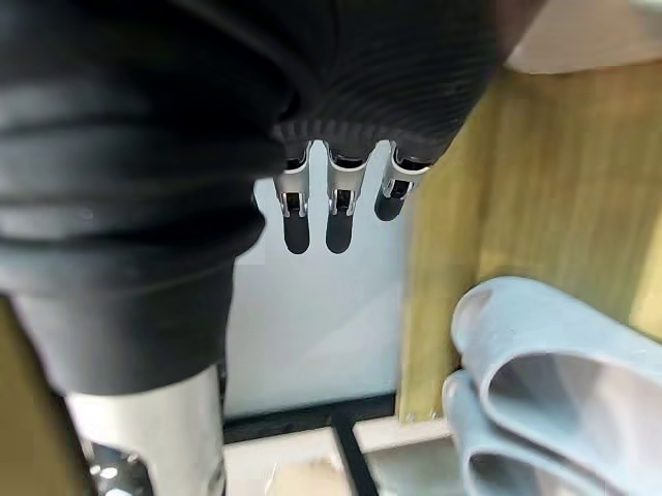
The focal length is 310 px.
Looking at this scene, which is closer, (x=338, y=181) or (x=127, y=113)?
(x=127, y=113)

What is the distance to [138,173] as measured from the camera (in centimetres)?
4.0

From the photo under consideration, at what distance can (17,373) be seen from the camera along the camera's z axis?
14.7cm

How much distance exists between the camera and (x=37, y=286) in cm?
4.4

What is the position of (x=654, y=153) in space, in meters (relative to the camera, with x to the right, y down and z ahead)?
(0.187, -0.060, 0.171)

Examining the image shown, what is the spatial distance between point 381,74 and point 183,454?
83 millimetres

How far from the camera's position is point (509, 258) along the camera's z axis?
0.945ft

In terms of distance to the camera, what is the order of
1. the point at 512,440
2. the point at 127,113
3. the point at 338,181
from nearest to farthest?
the point at 127,113 → the point at 338,181 → the point at 512,440

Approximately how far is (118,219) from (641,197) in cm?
25.7

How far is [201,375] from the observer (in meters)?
0.06

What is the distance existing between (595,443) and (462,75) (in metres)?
0.26

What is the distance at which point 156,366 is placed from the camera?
54 mm

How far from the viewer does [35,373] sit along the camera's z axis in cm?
15.6

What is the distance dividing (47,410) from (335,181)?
19.1cm

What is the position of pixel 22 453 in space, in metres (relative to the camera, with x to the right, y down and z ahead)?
(-0.160, 0.103, 0.162)

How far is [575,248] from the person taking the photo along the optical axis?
225 millimetres

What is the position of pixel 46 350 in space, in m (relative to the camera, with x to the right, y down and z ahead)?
(-0.045, 0.015, 0.051)

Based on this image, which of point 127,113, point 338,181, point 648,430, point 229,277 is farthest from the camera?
point 648,430

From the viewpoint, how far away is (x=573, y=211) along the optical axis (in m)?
0.22

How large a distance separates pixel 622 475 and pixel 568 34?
262 mm

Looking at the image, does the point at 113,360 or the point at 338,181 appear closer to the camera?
the point at 113,360

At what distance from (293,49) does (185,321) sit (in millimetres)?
47

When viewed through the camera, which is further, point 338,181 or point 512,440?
point 512,440
